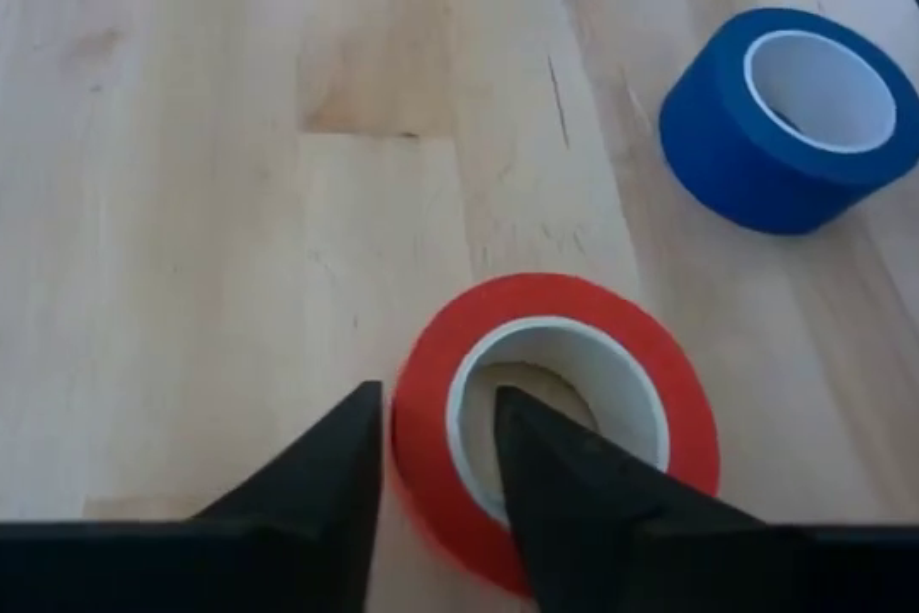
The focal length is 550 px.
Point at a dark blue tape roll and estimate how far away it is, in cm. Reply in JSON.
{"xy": [780, 184], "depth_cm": 14.0}
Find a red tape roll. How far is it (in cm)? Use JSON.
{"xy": [545, 320], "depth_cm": 10.8}
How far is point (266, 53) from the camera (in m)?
0.158
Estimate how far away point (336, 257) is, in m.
0.137
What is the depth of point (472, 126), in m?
0.157
